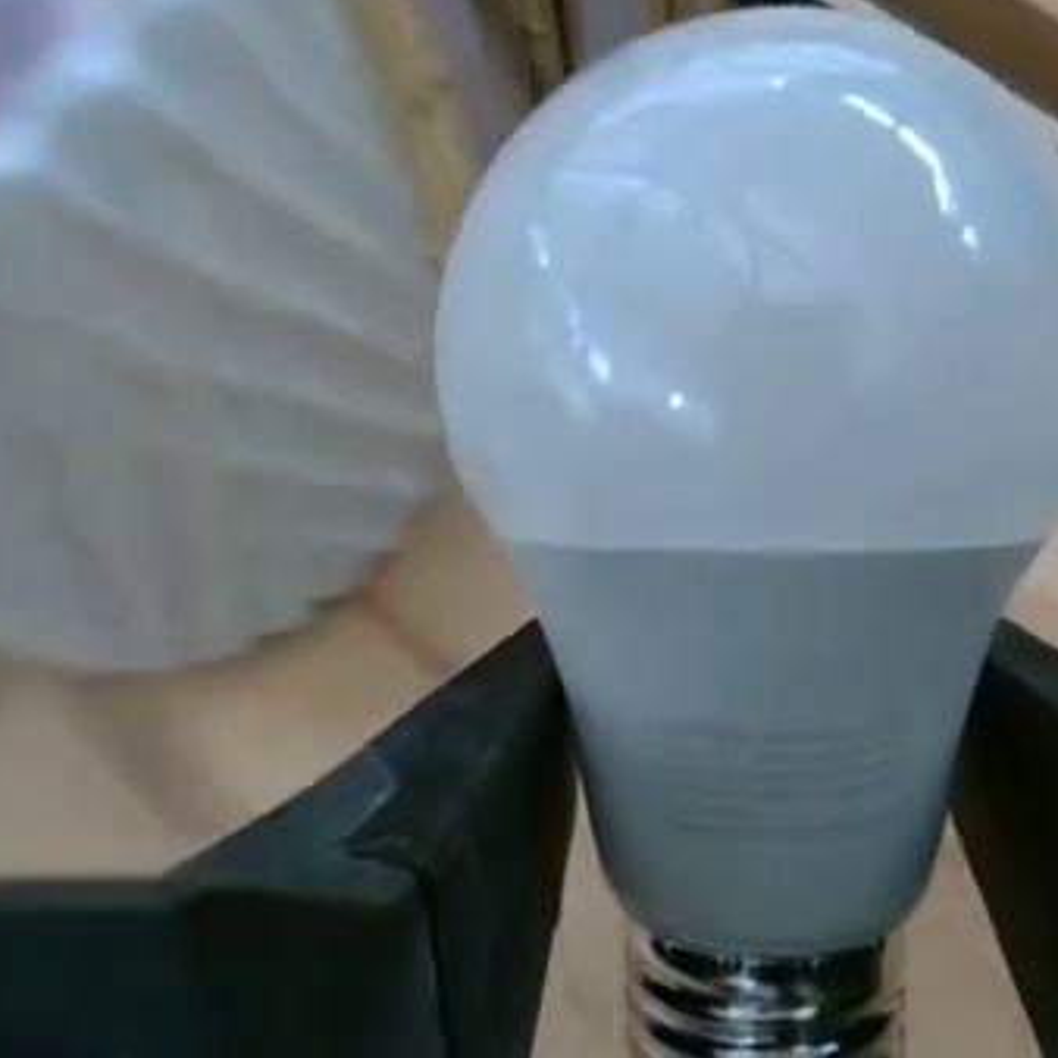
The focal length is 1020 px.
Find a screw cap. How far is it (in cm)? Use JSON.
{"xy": [740, 996], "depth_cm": 8.9}
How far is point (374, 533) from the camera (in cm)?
19.1
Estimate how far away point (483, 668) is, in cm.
9.0
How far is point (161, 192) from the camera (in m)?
0.117
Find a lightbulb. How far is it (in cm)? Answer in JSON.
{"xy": [765, 342], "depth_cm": 7.1}
